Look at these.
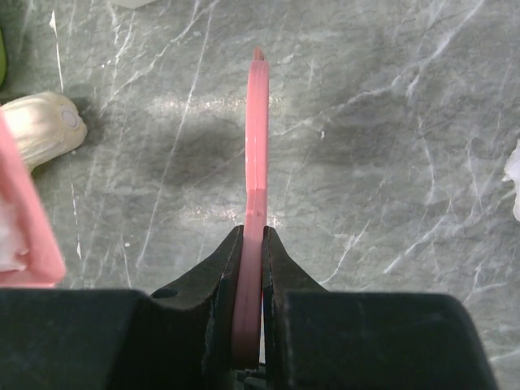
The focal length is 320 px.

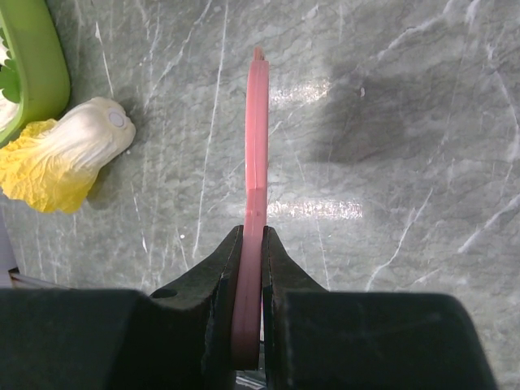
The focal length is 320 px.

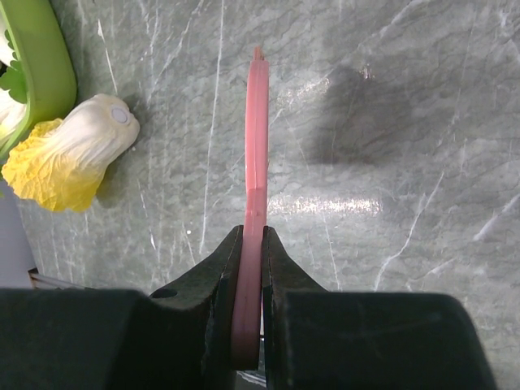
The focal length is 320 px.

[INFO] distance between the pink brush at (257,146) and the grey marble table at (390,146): 16 cm
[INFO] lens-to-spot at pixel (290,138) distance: 31 cm
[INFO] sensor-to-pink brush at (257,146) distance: 15 cm
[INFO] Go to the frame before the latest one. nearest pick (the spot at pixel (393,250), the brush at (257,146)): the brush at (257,146)
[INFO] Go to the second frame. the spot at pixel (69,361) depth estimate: 3 cm
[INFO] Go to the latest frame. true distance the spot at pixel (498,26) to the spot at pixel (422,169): 10 cm
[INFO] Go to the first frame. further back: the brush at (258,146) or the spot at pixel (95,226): the spot at pixel (95,226)
